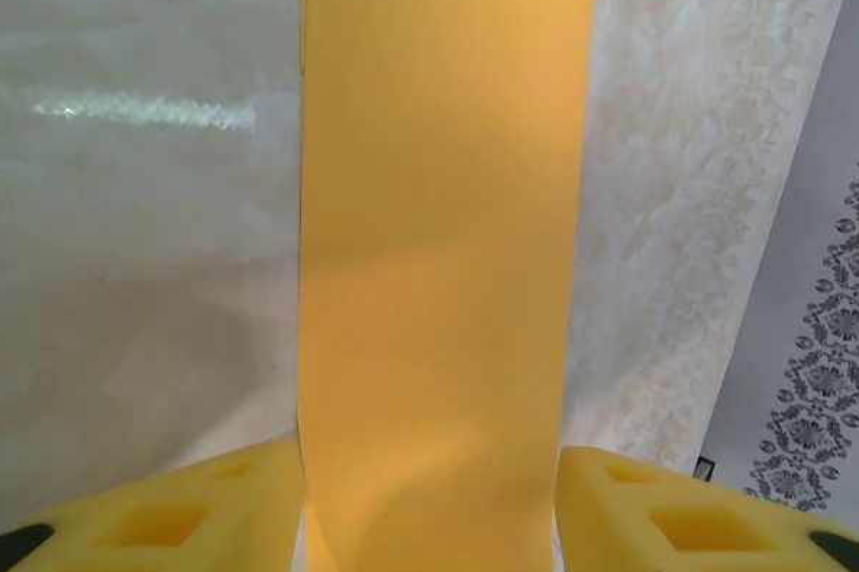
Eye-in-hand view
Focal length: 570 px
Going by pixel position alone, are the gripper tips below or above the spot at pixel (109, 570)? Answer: Above.
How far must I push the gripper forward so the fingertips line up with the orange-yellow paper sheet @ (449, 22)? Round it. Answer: 6 centimetres.
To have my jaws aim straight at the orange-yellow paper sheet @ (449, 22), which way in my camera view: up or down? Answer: Up.
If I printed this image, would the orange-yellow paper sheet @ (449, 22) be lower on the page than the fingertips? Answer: No.
